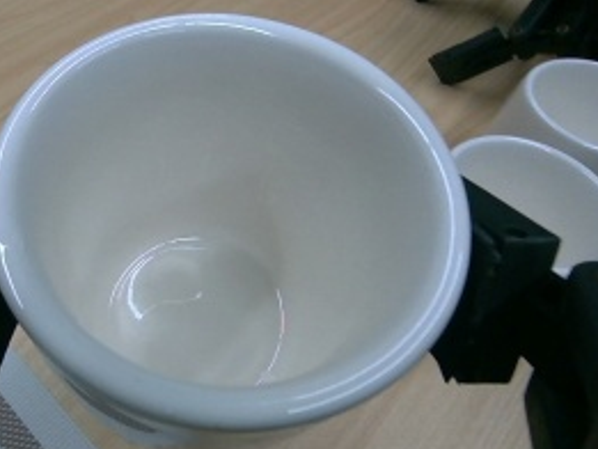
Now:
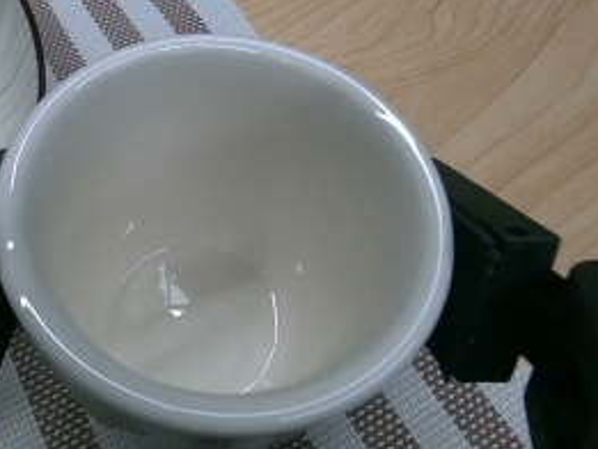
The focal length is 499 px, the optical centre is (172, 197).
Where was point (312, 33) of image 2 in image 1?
out of view
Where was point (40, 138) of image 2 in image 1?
moved
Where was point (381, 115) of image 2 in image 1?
moved
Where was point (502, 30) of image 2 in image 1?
hidden
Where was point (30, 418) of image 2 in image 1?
out of view
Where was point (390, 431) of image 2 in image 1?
out of view
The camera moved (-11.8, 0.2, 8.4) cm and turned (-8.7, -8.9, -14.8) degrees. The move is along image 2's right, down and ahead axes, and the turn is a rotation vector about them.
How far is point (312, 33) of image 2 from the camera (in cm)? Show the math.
Match in image 1: out of view, so can't triangulate
Depth ~ 18.2 cm
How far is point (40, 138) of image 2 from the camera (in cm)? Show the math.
Match in image 1: it moved, so can't triangulate
Depth ~ 8.5 cm
